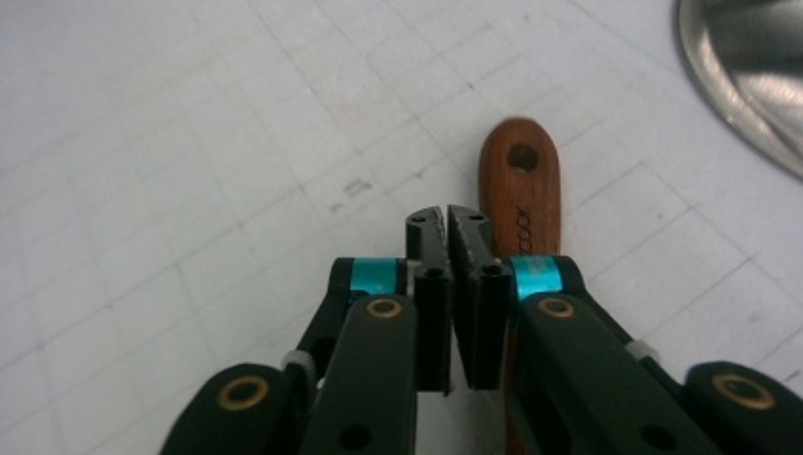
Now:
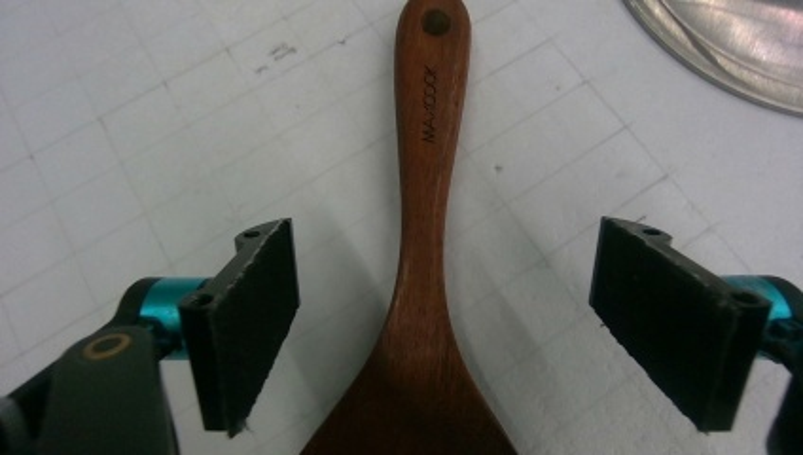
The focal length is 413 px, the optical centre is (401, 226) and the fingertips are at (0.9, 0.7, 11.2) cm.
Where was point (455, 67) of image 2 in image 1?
[549, 206]
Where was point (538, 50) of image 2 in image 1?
[631, 174]
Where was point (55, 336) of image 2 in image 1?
out of view
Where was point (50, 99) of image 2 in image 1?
[130, 244]
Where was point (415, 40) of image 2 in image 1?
[503, 178]
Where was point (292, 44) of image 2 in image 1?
[367, 179]
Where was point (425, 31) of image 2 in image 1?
[511, 166]
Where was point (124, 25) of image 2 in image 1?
[203, 166]
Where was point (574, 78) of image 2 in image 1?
[678, 204]
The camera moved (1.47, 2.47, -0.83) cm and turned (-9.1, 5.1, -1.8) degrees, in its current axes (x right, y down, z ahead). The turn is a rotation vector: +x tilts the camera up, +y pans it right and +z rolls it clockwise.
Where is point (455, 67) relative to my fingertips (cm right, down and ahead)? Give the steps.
Match in image 1: (549, 206)
Lens distortion: small
Without the rotation = (549, 206) rotated by (9.1, -5.1, 1.8) degrees = (513, 145)
Shift in y = 145 − 67 = 78 px
Pixels from centre = 145 − 226 = -81 px
Depth = (focal length × move down − pixels from centre × move ahead) ÷ shift = (413 × 2.47 − (-81) × (-0.83)) ÷ 78 = (1020.11 − 67.23) ÷ 78 = 952.88 ÷ 78 = 12.2 cm
Right of the camera = (x − centre x) × depth ÷ focal length = (455 − 401) × 12.2 ÷ 413 = 1.6 cm
Down from the camera = (y − centre y) × depth ÷ focal length = (67 − 226) × 12.2 ÷ 413 = -4.7 cm
From the fingertips = (right, down, depth) − fingertips = (1.6, -4.7, 12.2) − (0.9, 0.7, 11.2) = (0.7, -5.4, 1.0) cm
Between the fingers? no
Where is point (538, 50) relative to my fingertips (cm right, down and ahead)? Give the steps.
Match in image 1: (631, 174)
Lens distortion: small
Without the rotation = (631, 174) rotated by (9.1, -5.1, 1.8) degrees = (594, 116)
Shift in y = 116 − 50 = 66 px
Pixels from centre = 116 − 226 = -110 px
Depth = (focal length × move down − pixels from centre × move ahead) ÷ shift = (413 × 2.47 − (-110) × (-0.83)) ÷ 66 = (1020.11 − 91.3) ÷ 66 = 928.81 ÷ 66 = 14.1 cm
Right of the camera = (x − centre x) × depth ÷ focal length = (538 − 401) × 14.1 ÷ 413 = 4.7 cm
Down from the camera = (y − centre y) × depth ÷ focal length = (50 − 226) × 14.1 ÷ 413 = -6.0 cm
From the fingertips = (right, down, depth) − fingertips = (4.7, -6.0, 14.1) − (0.9, 0.7, 11.2) = (3.8, -6.7, 2.9) cm
Between the fingers? no
